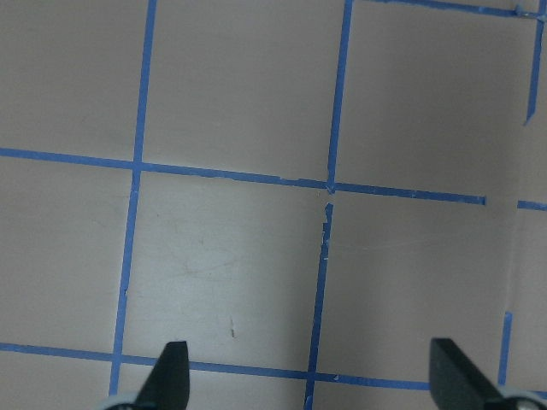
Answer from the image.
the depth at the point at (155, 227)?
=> 483 mm
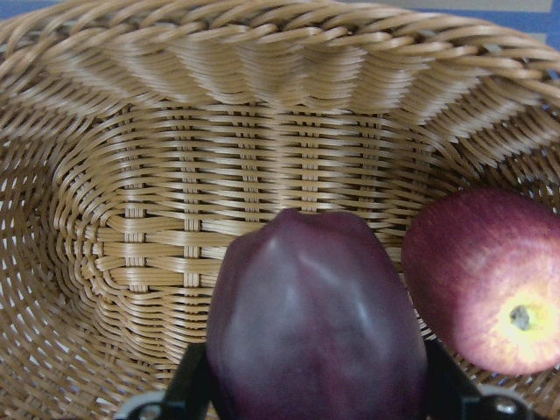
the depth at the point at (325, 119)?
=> 212 mm
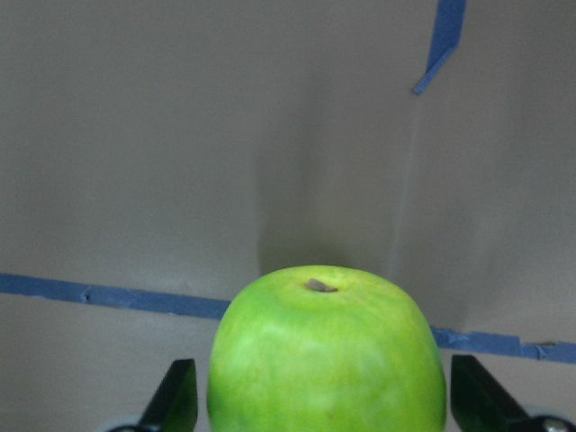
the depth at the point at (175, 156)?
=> 170 mm
